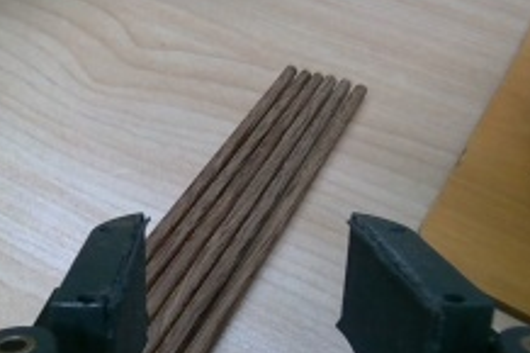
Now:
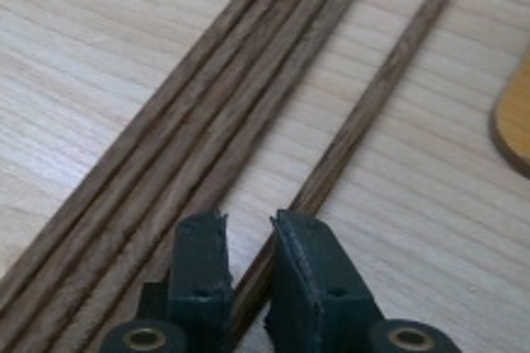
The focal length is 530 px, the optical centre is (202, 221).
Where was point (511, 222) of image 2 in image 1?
hidden
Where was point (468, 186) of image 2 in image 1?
hidden
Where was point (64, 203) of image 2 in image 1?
hidden
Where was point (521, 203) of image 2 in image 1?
hidden
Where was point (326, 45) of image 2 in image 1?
[295, 179]
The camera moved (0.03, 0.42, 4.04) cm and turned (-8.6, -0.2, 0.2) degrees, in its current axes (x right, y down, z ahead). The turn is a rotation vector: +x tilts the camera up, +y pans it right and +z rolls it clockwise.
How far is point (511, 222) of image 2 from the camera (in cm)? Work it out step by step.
In image 1: hidden, so can't triangulate
Estimated depth ≈ 11.5 cm
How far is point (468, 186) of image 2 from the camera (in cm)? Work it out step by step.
In image 1: hidden, so can't triangulate
Estimated depth ≈ 11.9 cm
